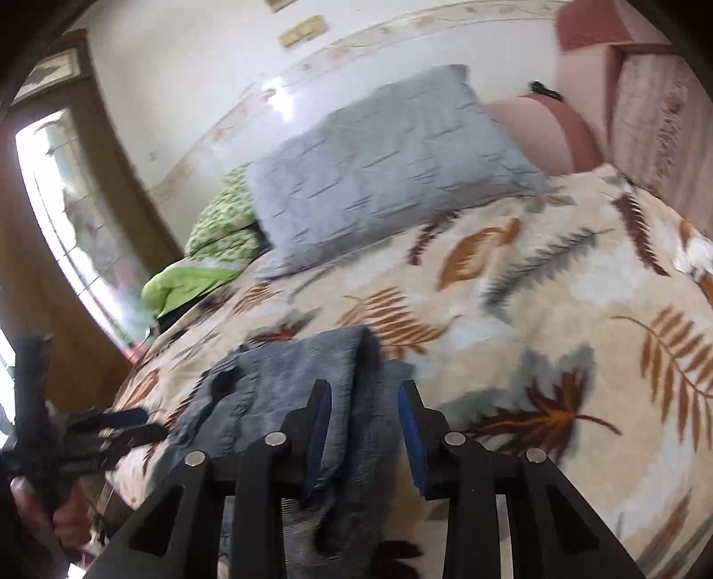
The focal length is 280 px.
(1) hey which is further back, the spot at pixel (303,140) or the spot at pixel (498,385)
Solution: the spot at pixel (303,140)
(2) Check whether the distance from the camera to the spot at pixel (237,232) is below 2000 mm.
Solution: yes
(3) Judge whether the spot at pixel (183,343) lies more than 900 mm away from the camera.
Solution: no
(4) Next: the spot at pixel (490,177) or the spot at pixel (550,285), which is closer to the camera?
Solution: the spot at pixel (550,285)
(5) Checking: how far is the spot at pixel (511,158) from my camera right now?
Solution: approx. 385 mm
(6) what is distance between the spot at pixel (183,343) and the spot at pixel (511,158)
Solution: approx. 830 mm
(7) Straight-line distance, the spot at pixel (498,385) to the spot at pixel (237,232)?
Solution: approx. 785 mm
